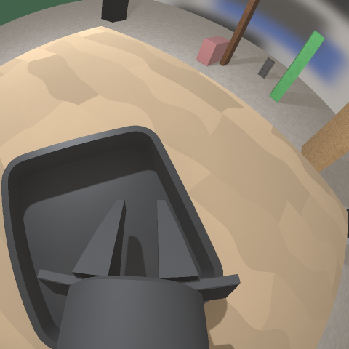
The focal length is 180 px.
<question>How far from the camera would you say pixel x=148, y=192 is?</question>
<answer>Roughly 16.8cm.</answer>
<question>distance from camera to the tray at x=77, y=201?</question>
<answer>Roughly 14.5cm.</answer>
<question>From the camera, how far is pixel x=149, y=90?</question>
<answer>Roughly 24.2cm.</answer>
<question>Say the depth of pixel x=214, y=158.</question>
<answer>Roughly 21.5cm.</answer>
<question>Measured from the camera, is pixel x=273, y=122 farther than pixel x=94, y=158? Reply YES or NO.</question>
<answer>YES.</answer>
<question>Pixel x=34, y=72 and pixel x=80, y=146: which of them is farther from the lens?</question>
<answer>Pixel x=34, y=72.</answer>
